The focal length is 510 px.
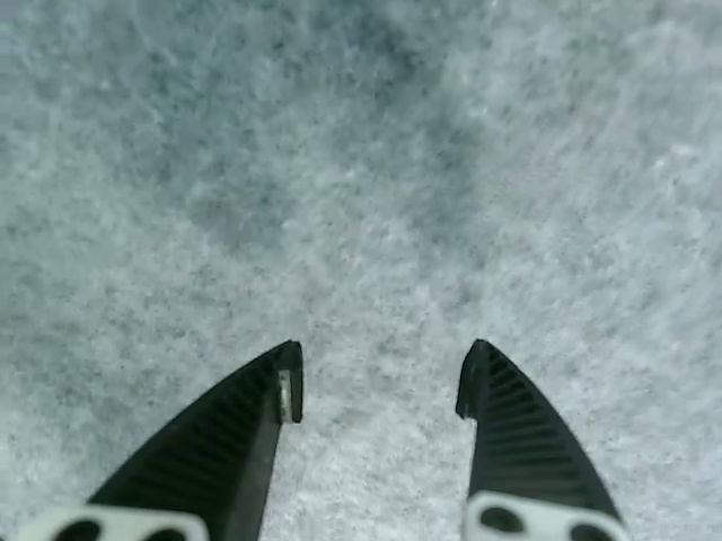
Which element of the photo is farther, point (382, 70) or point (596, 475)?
point (382, 70)

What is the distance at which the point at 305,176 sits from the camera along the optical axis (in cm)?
13.1

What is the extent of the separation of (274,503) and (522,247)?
13.0cm

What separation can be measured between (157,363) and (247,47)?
99mm

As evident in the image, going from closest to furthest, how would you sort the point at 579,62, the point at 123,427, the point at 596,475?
1. the point at 596,475
2. the point at 579,62
3. the point at 123,427

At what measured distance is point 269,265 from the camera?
0.471 feet

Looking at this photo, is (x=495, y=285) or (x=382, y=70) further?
(x=495, y=285)

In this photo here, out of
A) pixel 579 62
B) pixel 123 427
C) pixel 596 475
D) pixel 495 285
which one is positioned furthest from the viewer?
pixel 123 427

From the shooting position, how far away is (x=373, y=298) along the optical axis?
5.80 inches

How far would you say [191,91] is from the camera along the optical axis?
0.123 meters

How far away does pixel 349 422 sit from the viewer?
0.558 ft

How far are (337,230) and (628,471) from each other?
0.436 ft

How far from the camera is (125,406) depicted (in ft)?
0.559

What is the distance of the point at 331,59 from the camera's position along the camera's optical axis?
0.387ft

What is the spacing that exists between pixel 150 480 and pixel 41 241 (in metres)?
0.092

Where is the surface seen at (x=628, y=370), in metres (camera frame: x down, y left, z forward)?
(0.032, -0.083, 0.156)

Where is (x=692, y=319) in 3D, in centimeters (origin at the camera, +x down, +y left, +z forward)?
(1.5, -9.7, 14.7)

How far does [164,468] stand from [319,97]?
8.5 cm

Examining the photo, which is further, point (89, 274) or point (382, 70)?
point (89, 274)

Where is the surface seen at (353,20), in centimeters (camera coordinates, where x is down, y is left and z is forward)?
(-5.4, 0.0, 11.4)

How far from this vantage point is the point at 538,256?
13.9 centimetres

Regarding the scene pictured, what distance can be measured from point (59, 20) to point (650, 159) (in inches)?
5.64

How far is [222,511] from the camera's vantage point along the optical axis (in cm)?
7.9
